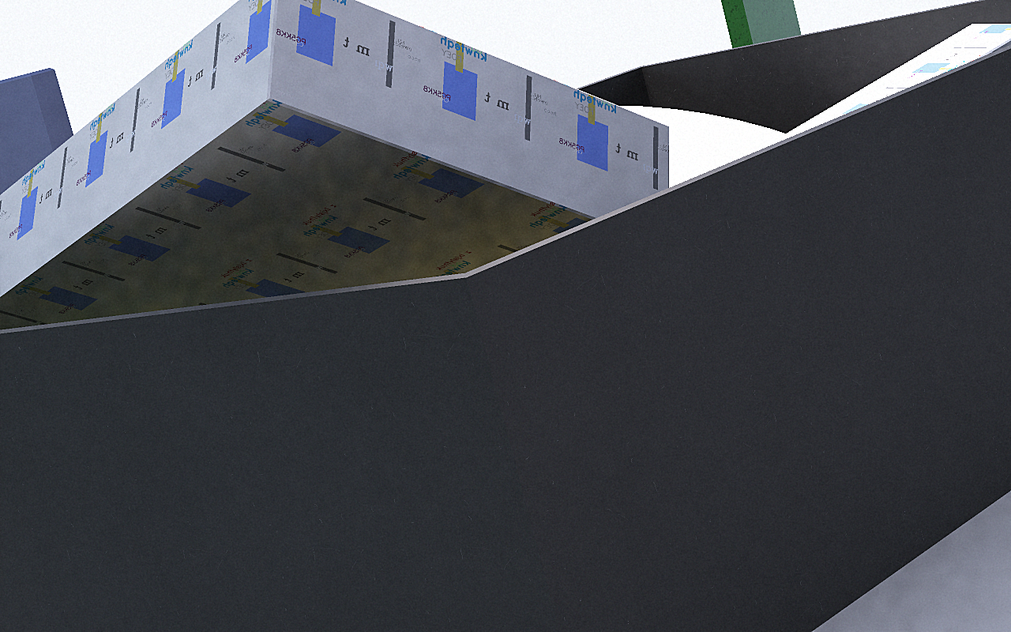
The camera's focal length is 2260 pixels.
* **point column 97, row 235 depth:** 0.911 metres
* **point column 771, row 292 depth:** 0.817 metres
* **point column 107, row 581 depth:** 0.878 metres
